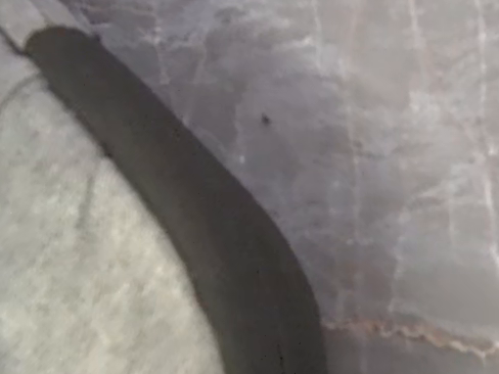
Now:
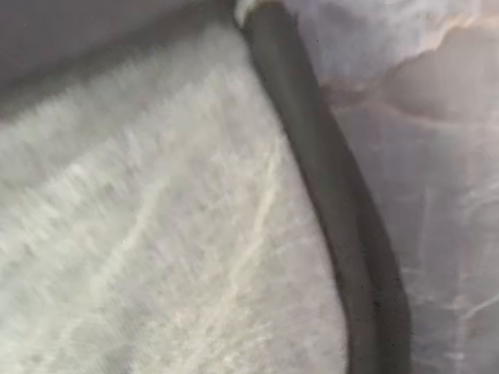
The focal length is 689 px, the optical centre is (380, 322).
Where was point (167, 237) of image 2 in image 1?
moved
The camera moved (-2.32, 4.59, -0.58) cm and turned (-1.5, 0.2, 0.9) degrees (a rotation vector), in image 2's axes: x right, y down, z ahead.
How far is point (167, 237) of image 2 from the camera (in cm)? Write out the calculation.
In image 1: it moved, so can't triangulate
Estimated depth ≈ 10.5 cm
